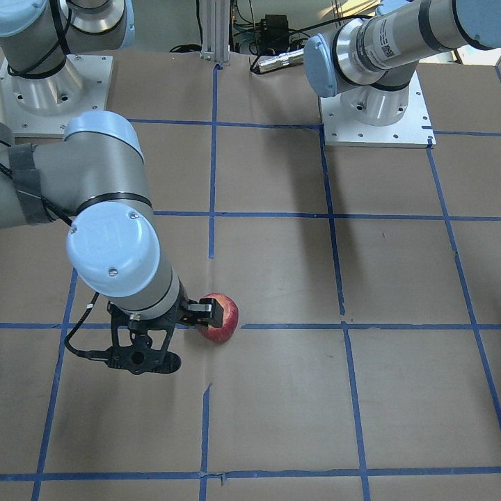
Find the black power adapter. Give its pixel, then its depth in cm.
(273, 32), 222.0 cm
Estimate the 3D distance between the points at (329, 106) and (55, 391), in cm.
81.9
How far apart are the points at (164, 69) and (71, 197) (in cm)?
79.5
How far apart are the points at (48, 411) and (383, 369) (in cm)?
55.4
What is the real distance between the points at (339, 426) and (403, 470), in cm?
11.4
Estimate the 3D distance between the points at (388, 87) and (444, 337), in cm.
52.7
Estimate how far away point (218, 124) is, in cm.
109.3
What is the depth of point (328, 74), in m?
0.899
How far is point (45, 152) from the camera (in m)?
0.471
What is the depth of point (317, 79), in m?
0.947
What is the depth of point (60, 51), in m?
0.957
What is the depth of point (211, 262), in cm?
91.3
